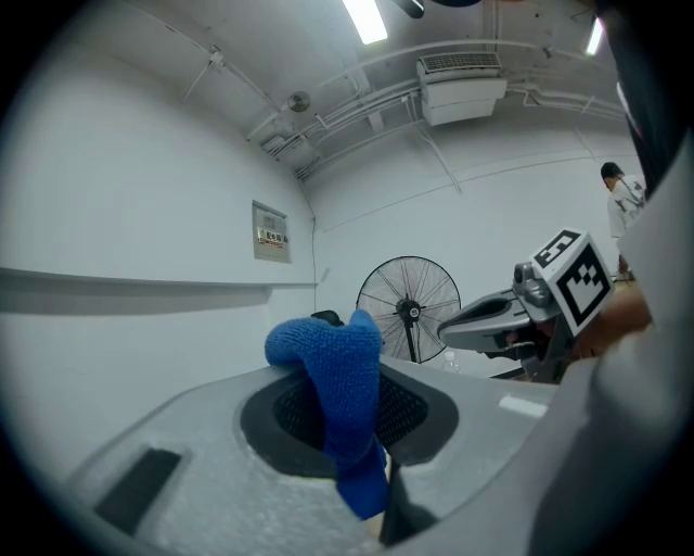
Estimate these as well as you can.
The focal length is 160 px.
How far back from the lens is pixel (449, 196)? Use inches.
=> Measured from the camera, pixel (449, 196) is 59.4in away.
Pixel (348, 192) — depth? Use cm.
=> Pixel (348, 192) has a depth from the camera of 196.8cm.
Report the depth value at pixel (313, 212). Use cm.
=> Pixel (313, 212) sits 215.1cm from the camera.
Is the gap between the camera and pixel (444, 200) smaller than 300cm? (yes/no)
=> yes
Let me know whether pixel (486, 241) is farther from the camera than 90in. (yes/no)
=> no
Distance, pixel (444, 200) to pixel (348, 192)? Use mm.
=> The 3D distance between pixel (444, 200) and pixel (348, 192) comes to 1143mm.
